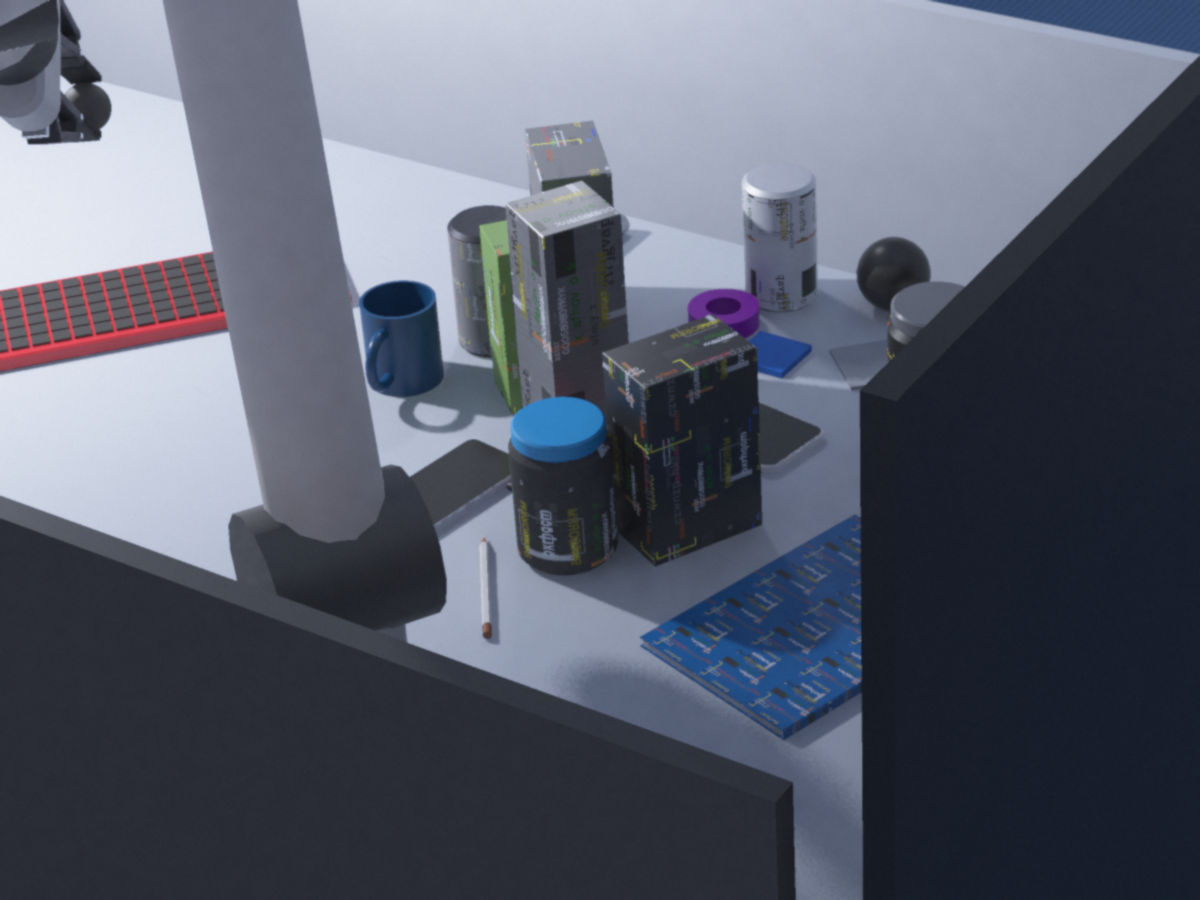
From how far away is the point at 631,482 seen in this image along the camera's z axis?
83.36 inches

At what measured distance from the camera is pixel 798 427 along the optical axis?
227.3cm

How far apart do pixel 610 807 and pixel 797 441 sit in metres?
0.725

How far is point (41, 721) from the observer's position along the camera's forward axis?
1.876 meters

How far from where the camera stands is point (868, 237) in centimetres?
275.7

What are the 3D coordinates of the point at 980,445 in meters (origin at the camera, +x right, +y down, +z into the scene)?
(0.199, -0.002, 1.417)

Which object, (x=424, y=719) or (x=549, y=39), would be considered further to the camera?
(x=549, y=39)

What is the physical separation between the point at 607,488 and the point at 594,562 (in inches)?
2.46

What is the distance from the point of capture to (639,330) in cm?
243.7

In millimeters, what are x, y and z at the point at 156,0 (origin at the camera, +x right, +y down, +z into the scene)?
(-517, -524, 3164)

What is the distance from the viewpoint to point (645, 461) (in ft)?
6.829

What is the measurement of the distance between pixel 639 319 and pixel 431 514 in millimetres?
353

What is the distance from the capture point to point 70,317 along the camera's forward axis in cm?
248.4

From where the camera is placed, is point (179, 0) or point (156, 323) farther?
point (156, 323)

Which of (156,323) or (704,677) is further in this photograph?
(156,323)

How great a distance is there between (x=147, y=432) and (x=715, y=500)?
52.8 centimetres

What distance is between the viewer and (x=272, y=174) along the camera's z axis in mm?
1676
